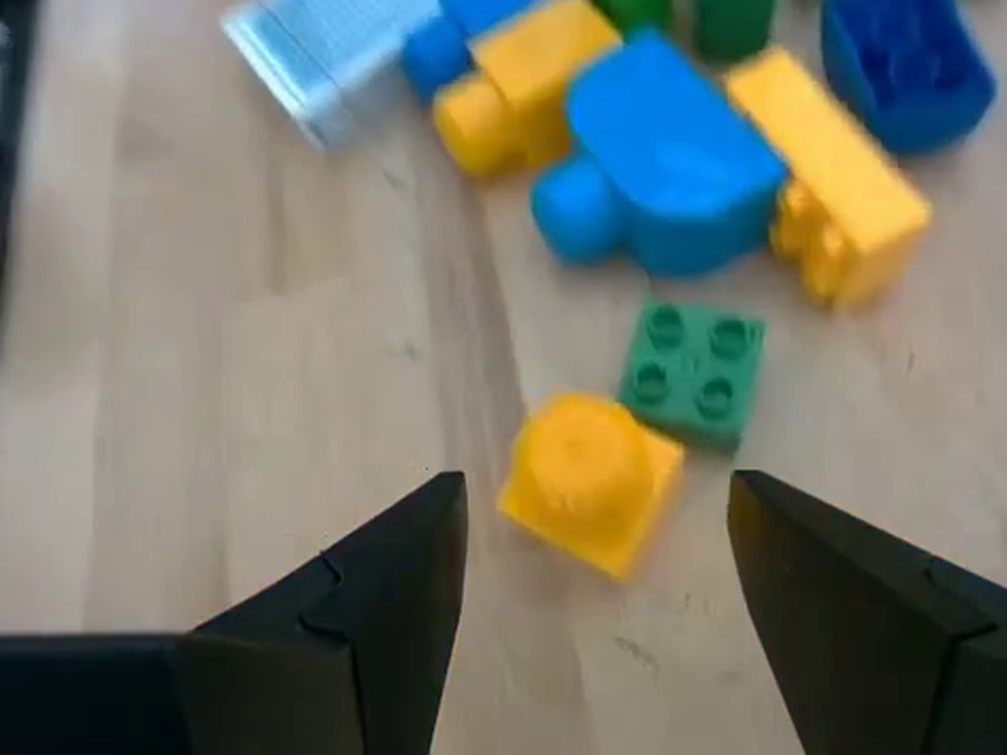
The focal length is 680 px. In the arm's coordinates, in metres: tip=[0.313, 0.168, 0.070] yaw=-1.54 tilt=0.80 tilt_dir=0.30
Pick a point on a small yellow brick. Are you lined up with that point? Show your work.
Small yellow brick: at (588, 483)
Going straight down, the gripper lands at: (618, 523)
Gap right in the image ≈ -0.004 m
Gap up in the image ≈ 0.005 m
Image right, in the arm's axes = (cos(yaw), sin(yaw)) = (cos(-1.54), sin(-1.54)) = (0.031, -1.000)
Image up, in the arm's axes = (-sin(yaw), cos(yaw)) = (1.000, 0.031)
Move = gap right × image right + gap up × image up = -0.004 × (0.031, -1.000) + 0.005 × (1.000, 0.031) = (0.005, 0.004) m
Target = tip + move = (0.313, 0.168) + (0.005, 0.004) = (0.318, 0.172) m
Length of the move = √(0.005² + 0.004²) = 0.006 m
Lined up (within 0.02 m)? 0.006 < 0.02, so yes
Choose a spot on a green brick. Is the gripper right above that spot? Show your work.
Green brick: at (695, 368)
Going straight down, the gripper lands at: (618, 523)
Gap right in the image ≈ 0.017 m
Gap up in the image ≈ 0.042 m
Image right, in the arm's axes = (cos(yaw), sin(yaw)) = (cos(-1.54), sin(-1.54)) = (0.031, -1.000)
Image up, in the arm's axes = (-sin(yaw), cos(yaw)) = (1.000, 0.031)
Move = gap right × image right + gap up × image up = 0.017 × (0.031, -1.000) + 0.042 × (1.000, 0.031) = (0.043, -0.016) m
Target = tip + move = (0.313, 0.168) + (0.043, -0.016) = (0.356, 0.152) m
Length of the move = √(0.043² + (-0.016)²) = 0.046 m
Lined up (within 0.02 m)? 0.046 ≥ 0.02, so no
